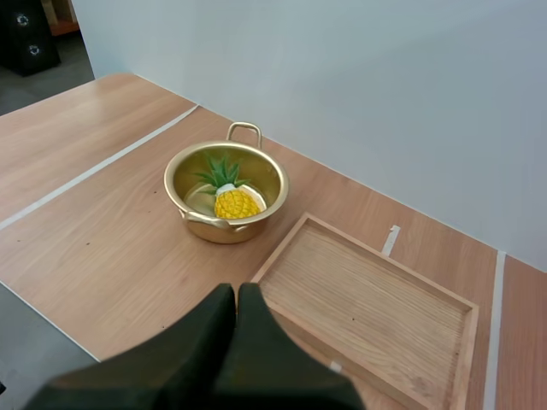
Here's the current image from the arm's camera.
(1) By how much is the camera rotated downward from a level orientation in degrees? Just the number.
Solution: 46
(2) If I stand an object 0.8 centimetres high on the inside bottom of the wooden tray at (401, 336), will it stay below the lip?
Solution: Yes
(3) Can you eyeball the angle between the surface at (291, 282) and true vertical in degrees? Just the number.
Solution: 90
